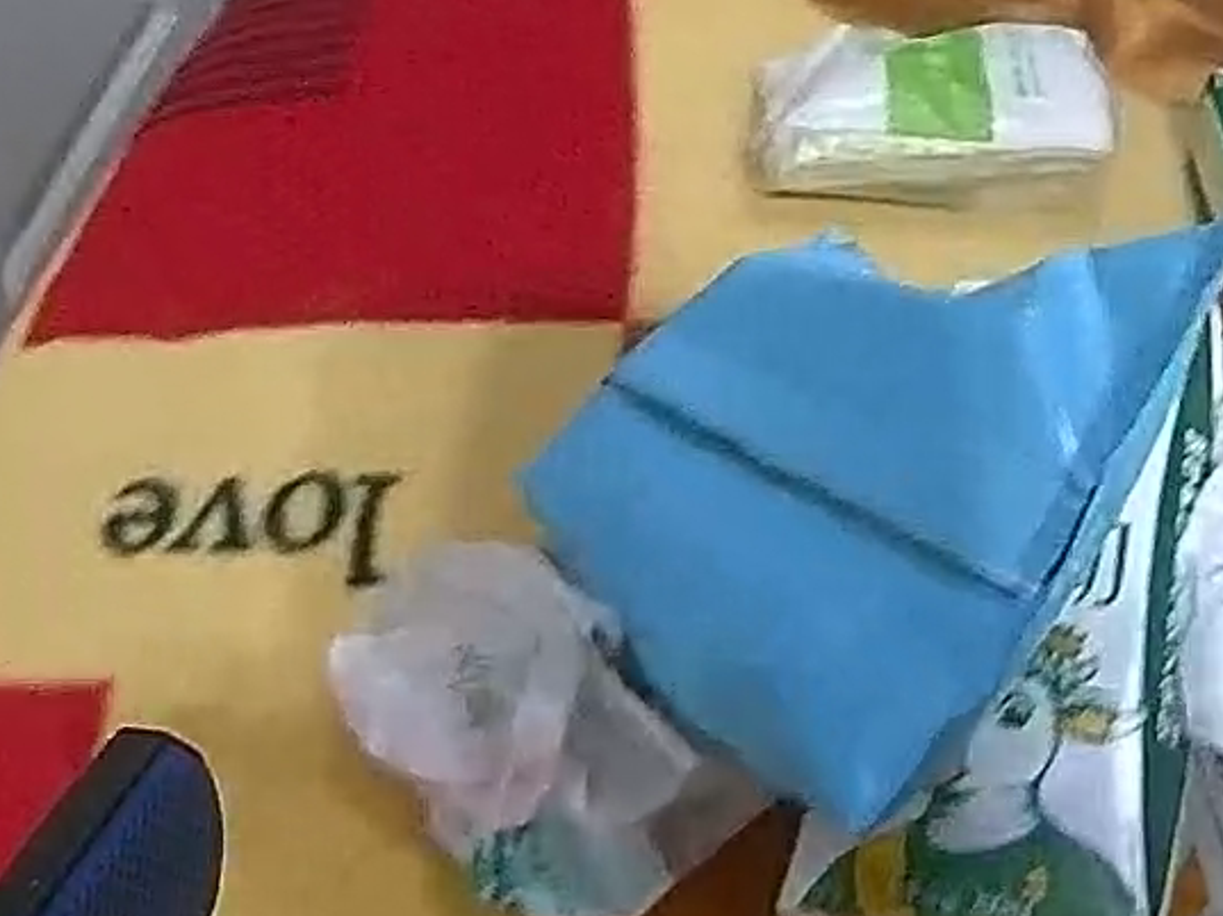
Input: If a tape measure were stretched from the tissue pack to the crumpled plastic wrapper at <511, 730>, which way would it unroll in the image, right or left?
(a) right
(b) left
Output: (b)
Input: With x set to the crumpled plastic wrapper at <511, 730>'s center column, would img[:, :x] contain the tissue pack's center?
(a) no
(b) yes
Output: (a)
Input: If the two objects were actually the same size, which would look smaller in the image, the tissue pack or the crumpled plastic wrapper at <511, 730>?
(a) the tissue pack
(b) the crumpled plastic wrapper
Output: (a)
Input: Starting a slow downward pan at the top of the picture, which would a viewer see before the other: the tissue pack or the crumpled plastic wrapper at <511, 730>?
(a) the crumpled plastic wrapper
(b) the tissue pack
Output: (b)
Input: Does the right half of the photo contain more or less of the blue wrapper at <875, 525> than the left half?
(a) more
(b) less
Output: (a)
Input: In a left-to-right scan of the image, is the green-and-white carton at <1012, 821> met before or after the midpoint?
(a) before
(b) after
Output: (b)
